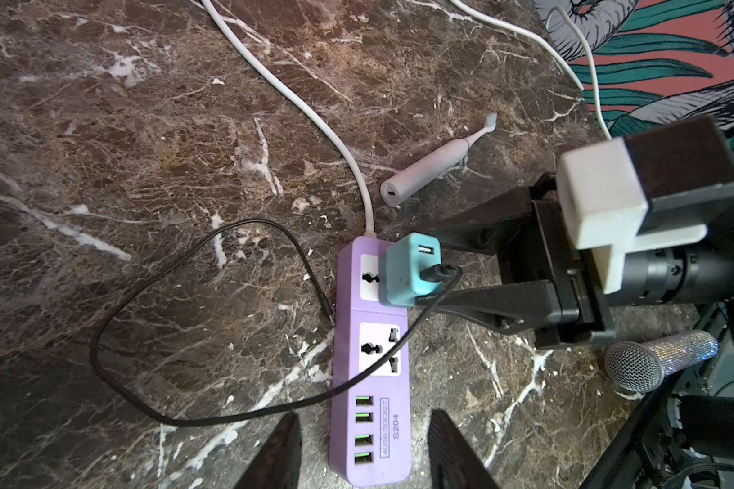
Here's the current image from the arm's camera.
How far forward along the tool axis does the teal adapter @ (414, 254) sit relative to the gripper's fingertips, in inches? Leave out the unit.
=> 4.6
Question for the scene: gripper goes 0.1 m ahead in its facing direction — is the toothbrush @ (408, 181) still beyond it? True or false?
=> True.
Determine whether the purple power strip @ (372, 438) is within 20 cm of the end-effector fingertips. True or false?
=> True.
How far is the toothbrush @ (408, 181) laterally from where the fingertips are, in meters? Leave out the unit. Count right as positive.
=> 0.043
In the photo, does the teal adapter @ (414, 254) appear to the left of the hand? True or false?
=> False.
